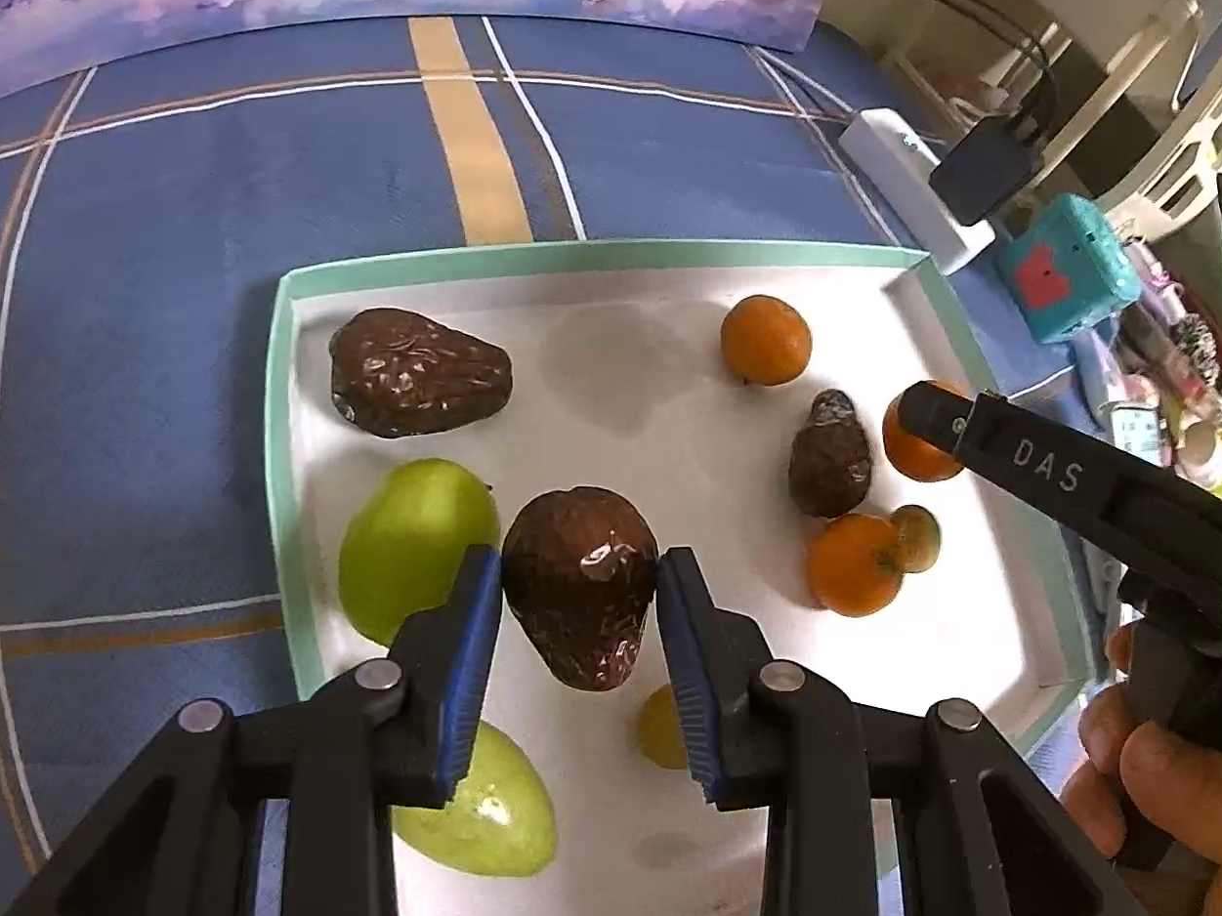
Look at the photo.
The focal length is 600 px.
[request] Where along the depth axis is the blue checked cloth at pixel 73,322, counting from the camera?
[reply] approx. 16.1 cm
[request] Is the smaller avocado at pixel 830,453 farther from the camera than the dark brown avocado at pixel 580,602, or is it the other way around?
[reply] the smaller avocado
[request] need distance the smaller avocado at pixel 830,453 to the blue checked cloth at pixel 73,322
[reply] approx. 27.0 cm
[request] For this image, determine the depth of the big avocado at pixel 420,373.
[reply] approx. 16.2 cm
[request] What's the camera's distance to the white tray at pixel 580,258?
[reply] approx. 20.1 cm
